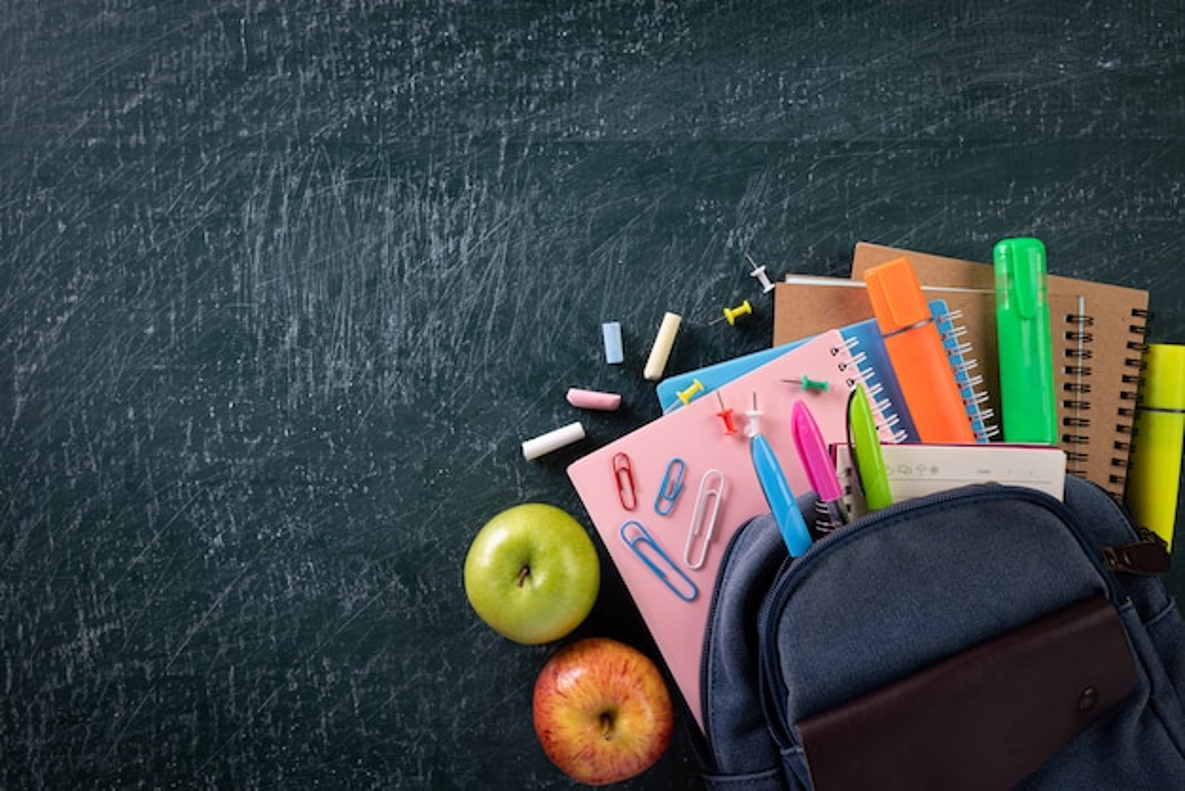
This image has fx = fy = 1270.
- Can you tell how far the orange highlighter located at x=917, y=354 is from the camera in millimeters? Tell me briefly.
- Estimated at 652mm.
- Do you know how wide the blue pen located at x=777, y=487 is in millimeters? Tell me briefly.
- Around 12mm across.
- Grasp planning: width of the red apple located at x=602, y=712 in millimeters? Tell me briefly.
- roughly 72mm
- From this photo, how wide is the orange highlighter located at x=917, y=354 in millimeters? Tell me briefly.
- Something like 27mm.
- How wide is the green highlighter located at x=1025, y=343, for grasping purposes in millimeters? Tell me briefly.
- Close to 27mm.
